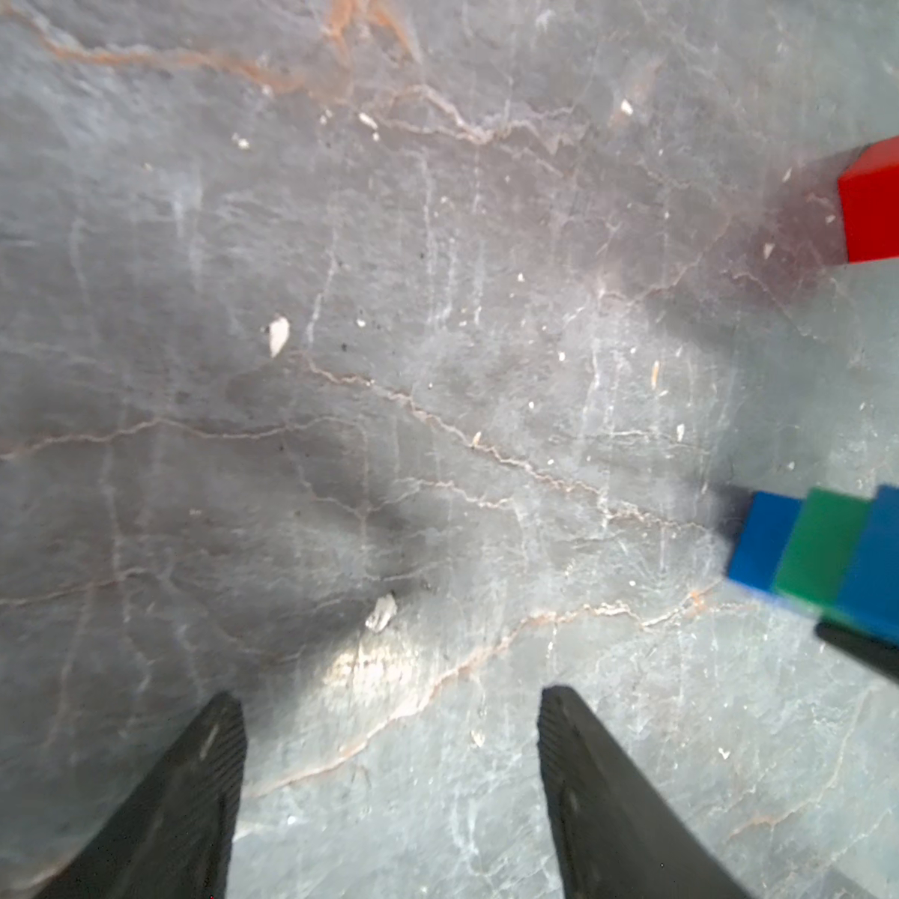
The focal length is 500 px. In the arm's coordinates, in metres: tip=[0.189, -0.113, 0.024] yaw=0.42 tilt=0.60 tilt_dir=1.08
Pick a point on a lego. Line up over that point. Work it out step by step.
Lego: pixel (893, 179)
Where the gripper would land: (350, 679)
Gap right in the image ~ 0.195 m
Gap up in the image ~ 0.123 m
Image right, in the arm's axes = (cos(yaw), sin(yaw)) = (cos(0.42), sin(0.42)) = (0.913, 0.408)
Image up, in the arm's axes = (-sin(yaw), cos(yaw)) = (-0.408, 0.913)
Move = gap right * image right + gap up * image up = 0.195 * (0.913, 0.408) + 0.123 * (-0.408, 0.913) = (0.128, 0.192) m
Goal = tip + move = (0.189, -0.113) + (0.128, 0.192) = (0.317, 0.079) m
Length of the move = sqrt(0.128**2 + 0.192**2) = 0.231 m
Already lined up (within 0.02 m)? 0.231 >= 0.02, so no
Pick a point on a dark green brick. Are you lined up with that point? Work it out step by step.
Dark green brick: pixel (828, 529)
Where the gripper would land: (350, 679)
Gap right in the image ~ 0.146 m
Gap up in the image ~ 0.018 m
Image right, in the arm's axes = (cos(yaw), sin(yaw)) = (cos(0.42), sin(0.42)) = (0.913, 0.408)
Image up, in the arm's axes = (-sin(yaw), cos(yaw)) = (-0.408, 0.913)
Move = gap right * image right + gap up * image up = 0.146 * (0.913, 0.408) + 0.018 * (-0.408, 0.913) = (0.126, 0.076) m
Goal = tip + move = (0.189, -0.113) + (0.126, 0.076) = (0.315, -0.037) m
Length of the move = sqrt(0.126**2 + 0.076**2) = 0.147 m
Lined up (within 0.02 m)? 0.147 >= 0.02, so no
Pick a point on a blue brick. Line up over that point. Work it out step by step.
Blue brick: pixel (773, 510)
Where the gripper would land: (350, 679)
Gap right in the image ~ 0.155 m
Gap up in the image ~ 0.018 m
Image right, in the arm's axes = (cos(yaw), sin(yaw)) = (cos(0.42), sin(0.42)) = (0.913, 0.408)
Image up, in the arm's axes = (-sin(yaw), cos(yaw)) = (-0.408, 0.913)
Move = gap right * image right + gap up * image up = 0.155 * (0.913, 0.408) + 0.018 * (-0.408, 0.913) = (0.134, 0.080) m
Goal = tip + move = (0.189, -0.113) + (0.134, 0.080) = (0.323, -0.033) m
Length of the move = sqrt(0.134**2 + 0.080**2) = 0.156 m
Already lined up (within 0.02 m)? 0.156 >= 0.02, so no
